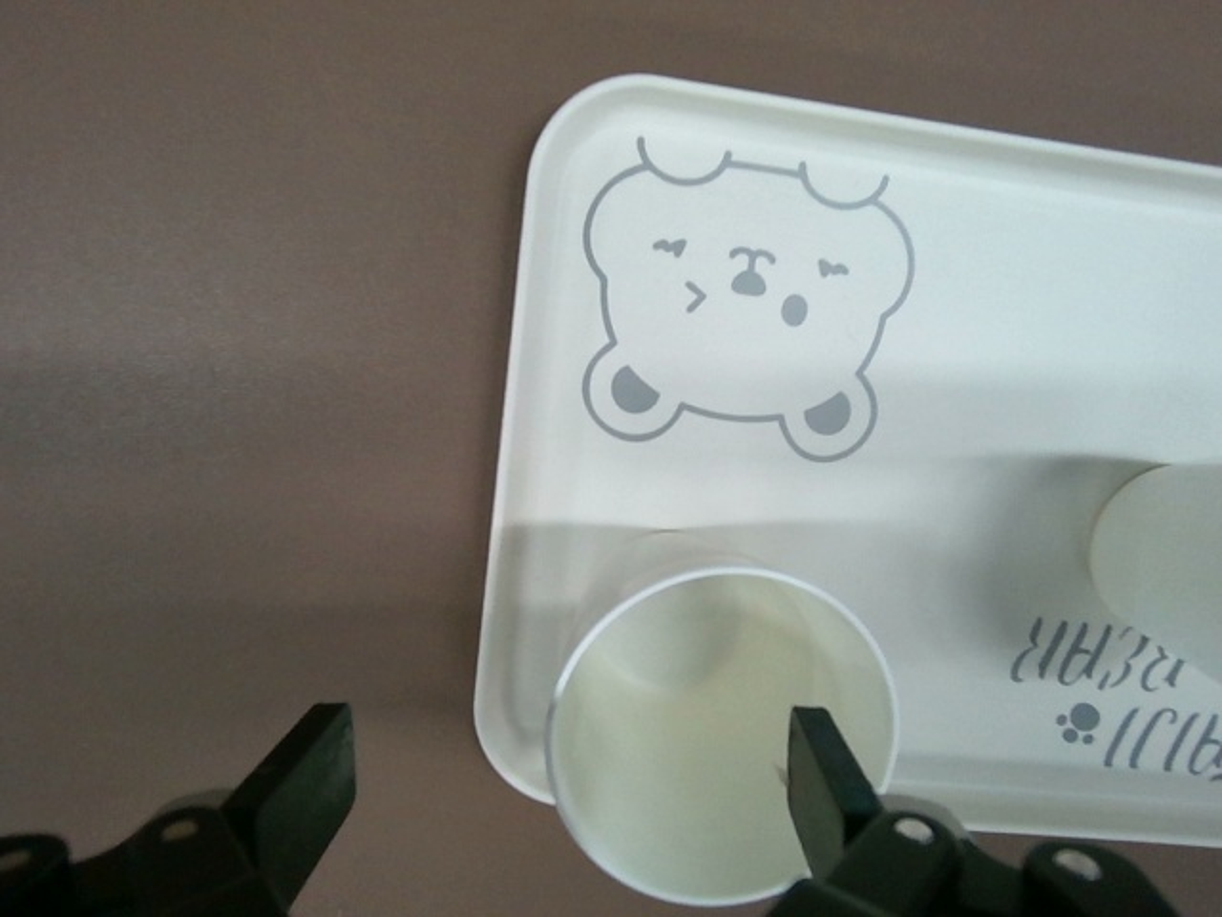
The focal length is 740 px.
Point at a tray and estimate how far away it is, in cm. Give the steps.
Position in the image: (957, 333)
Opposite edges: (503, 431), (1135, 474)
Size in the image = √((1135 − 503)² + (474 − 431)²) = 633 px
Real size ≈ 21.1 cm
Depth = focal length × real size / size in the image = 740 × 21.1 / 633 = 24.7 cm
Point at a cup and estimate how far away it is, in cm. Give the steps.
Position in the image: (1156, 543)
Opposite edges: (1156, 469), (1156, 639)
Size in the image = 639 − 469 = 170 px
Real size ≈ 5.6 cm
Depth = focal length × real size / size in the image = 740 × 5.6 / 170 = 24.4 cm
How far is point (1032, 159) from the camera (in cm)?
22.6
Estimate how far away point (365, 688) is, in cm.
23.7
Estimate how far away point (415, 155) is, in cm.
21.9
